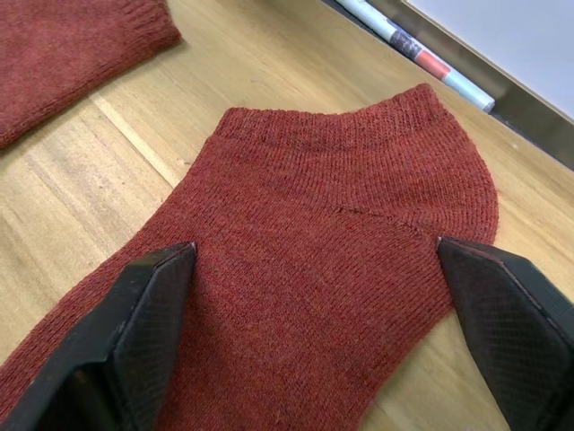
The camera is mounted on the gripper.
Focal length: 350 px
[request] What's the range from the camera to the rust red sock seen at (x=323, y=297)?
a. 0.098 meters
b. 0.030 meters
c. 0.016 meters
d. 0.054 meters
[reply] a.
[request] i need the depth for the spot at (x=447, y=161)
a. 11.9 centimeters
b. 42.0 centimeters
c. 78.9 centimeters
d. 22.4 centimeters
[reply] a.
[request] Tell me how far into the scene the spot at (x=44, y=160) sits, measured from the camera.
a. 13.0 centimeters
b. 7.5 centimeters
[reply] a.
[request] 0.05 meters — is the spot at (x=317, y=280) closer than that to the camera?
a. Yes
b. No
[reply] b.
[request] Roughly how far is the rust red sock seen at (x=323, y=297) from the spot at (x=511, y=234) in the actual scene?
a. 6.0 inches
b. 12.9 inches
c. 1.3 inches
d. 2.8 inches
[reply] d.
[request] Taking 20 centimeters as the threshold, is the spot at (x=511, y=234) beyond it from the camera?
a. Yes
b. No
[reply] b.
